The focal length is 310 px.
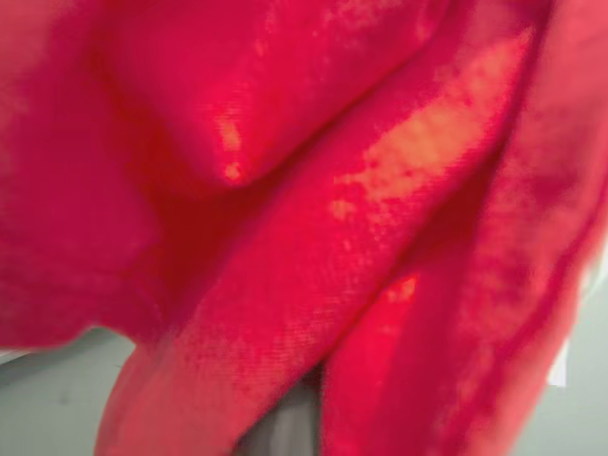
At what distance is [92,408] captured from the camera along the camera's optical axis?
572 millimetres

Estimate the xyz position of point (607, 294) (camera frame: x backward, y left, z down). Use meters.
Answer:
(-0.416, -0.459, 0.101)

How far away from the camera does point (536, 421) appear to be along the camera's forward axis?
503mm

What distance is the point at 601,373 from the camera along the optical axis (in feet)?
1.429

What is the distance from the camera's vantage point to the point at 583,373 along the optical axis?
1.479 ft

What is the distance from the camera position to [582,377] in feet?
1.485

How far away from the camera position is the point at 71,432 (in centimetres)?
53.0

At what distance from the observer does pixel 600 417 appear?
0.446 m

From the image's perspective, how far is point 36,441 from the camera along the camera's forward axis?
19.88 inches

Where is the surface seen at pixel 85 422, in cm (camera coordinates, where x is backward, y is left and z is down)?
(-55.1, 37.7, 33.5)

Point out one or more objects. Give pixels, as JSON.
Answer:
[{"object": "cloth", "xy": [334, 209]}]
